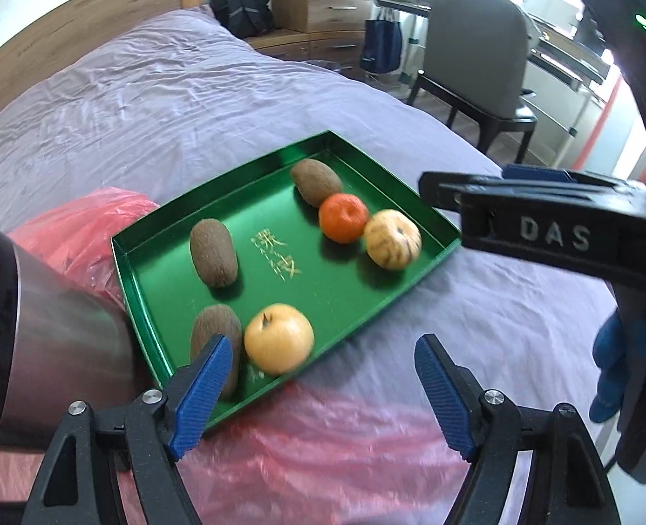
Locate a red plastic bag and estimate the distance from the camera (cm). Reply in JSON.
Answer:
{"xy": [310, 451], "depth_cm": 15.8}

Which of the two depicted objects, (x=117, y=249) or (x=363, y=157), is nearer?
(x=117, y=249)

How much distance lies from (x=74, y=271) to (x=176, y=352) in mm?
153

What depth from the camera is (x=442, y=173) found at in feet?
0.408

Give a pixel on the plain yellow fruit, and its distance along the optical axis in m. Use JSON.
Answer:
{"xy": [278, 338], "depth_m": 0.188}

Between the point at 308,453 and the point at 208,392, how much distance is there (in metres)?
0.109

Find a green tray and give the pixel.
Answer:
[412, 274]

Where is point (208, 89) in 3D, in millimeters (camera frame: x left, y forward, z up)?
(243, 497, 371)

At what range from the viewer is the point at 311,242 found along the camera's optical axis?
281 millimetres

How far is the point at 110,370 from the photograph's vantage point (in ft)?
0.501

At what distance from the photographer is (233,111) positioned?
43.3 cm

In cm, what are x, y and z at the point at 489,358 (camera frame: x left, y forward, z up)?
(-14.5, 20.9, -8.3)

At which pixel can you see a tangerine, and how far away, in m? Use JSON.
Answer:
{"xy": [343, 218], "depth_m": 0.259}

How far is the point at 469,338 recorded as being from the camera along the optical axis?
22.1cm

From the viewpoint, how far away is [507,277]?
0.257m

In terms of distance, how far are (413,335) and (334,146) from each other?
25.5 centimetres

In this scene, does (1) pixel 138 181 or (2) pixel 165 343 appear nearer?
(2) pixel 165 343

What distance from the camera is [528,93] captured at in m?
0.769

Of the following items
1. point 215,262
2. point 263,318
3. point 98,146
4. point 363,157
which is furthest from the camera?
point 98,146

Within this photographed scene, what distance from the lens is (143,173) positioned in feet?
1.099

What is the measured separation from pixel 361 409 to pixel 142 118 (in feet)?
1.988
